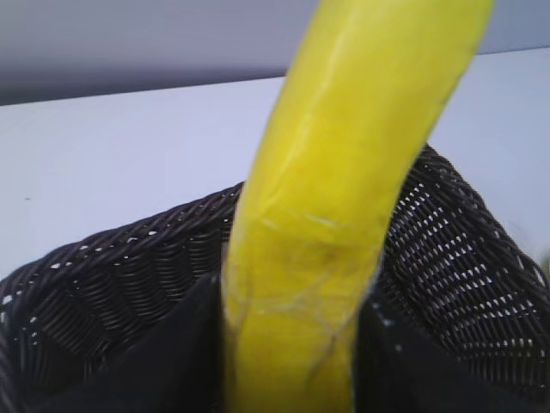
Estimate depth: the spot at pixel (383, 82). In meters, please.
0.085 m.
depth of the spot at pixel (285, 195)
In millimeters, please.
The spot at pixel (285, 195) sits about 91 mm away.
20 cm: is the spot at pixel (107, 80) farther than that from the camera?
Yes.
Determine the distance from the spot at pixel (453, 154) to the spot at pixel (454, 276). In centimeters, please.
Approximately 17.3 cm.
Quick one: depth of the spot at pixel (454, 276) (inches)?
10.6 in or so.
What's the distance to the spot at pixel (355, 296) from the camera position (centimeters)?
Roughly 10.0 cm.
